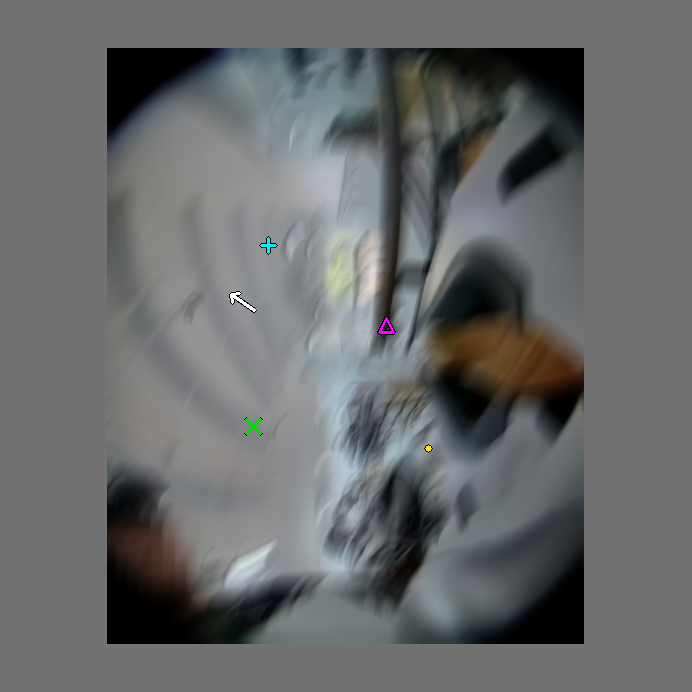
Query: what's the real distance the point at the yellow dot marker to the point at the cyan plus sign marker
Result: roughly 665 cm
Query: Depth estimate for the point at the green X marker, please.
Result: The point at the green X marker sits about 261 cm away.
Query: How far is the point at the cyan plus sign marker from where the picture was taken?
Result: About 375 cm from the camera.
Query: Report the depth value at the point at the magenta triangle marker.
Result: Roughly 70 cm from the viewpoint.
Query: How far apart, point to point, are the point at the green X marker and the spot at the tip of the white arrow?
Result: ~310 cm
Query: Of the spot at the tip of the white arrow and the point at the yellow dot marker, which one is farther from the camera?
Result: I'd go with the spot at the tip of the white arrow.
